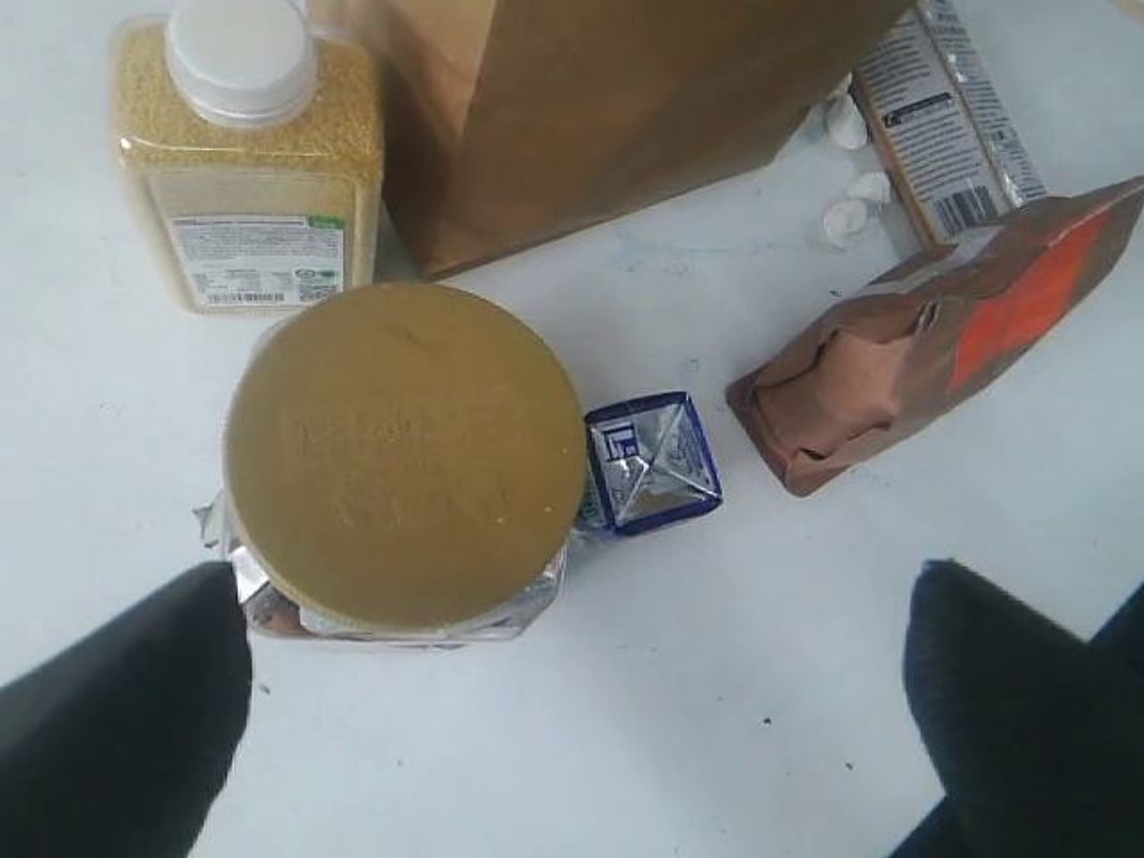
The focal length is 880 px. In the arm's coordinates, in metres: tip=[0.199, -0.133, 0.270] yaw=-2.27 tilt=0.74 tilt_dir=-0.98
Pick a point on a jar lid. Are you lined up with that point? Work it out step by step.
Jar lid: pixel (406, 451)
Spot straight below the gripper: (415, 678)
Error right in the picture ≈ -0.019 m
Error up in the picture ≈ 0.051 m
Picture right, in the arm's axes = (cos(yaw), sin(yaw)) = (cos(-2.27), sin(-2.27)) = (-0.644, -0.765)
Picture up, in the arm's axes = (-sin(yaw), cos(yaw)) = (0.765, -0.644)
Move = error right × picture right + error up × picture up = -0.019 × (-0.644, -0.765) + 0.051 × (0.765, -0.644) = (0.051, -0.018) m
New position = tip + move = (0.199, -0.133) + (0.051, -0.018) = (0.250, -0.151) m
Length of the move = √(0.051² + (-0.018)²) = 0.054 m
Lined up (within 0.02 m)? 0.054 ≥ 0.02, so no
